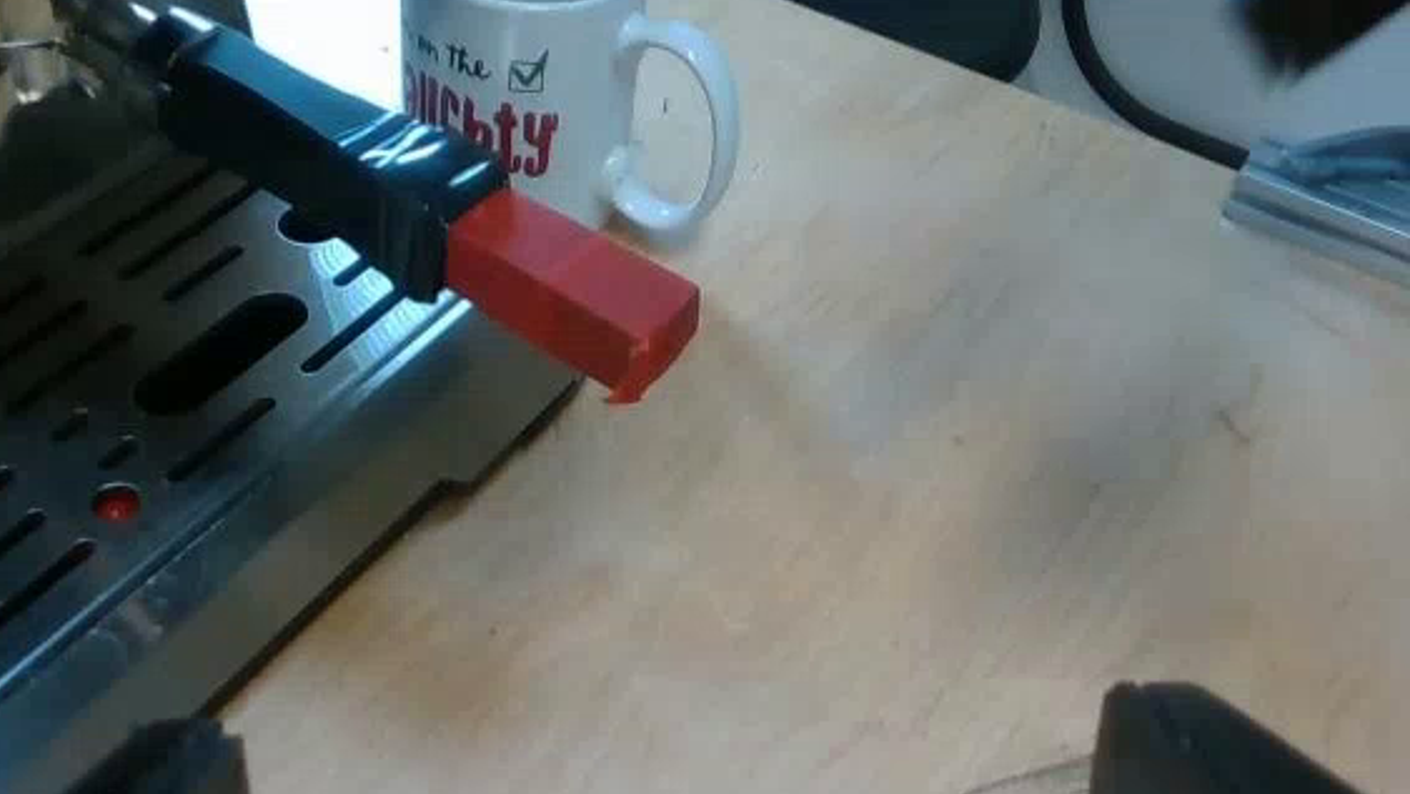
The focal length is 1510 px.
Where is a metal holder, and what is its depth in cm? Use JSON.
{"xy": [296, 113], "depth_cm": 29.4}
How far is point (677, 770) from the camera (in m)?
0.391
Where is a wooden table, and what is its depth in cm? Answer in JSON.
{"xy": [935, 564], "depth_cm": 44.9}
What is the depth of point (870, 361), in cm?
51.0
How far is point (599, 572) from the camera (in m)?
0.434
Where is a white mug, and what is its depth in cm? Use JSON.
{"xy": [534, 51], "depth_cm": 47.4}
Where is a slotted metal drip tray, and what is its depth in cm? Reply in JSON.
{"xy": [33, 514], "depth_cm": 35.7}
